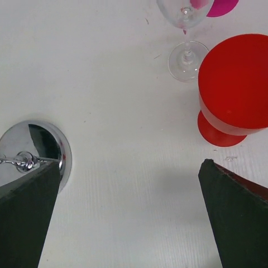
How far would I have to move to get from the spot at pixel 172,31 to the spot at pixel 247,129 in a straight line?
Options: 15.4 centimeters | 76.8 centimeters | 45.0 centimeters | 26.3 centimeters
26.3 centimeters

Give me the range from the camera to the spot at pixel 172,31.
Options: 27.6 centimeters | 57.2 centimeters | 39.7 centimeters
39.7 centimeters

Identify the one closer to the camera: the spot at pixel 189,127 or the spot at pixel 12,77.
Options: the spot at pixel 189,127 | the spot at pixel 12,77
the spot at pixel 189,127

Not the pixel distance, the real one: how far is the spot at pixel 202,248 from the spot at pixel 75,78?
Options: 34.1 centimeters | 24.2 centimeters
34.1 centimeters

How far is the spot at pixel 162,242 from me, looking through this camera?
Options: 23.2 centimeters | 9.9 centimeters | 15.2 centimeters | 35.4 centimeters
35.4 centimeters

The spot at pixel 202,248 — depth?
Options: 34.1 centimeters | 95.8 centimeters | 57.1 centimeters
34.1 centimeters

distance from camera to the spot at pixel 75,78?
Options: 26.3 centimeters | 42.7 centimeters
42.7 centimeters

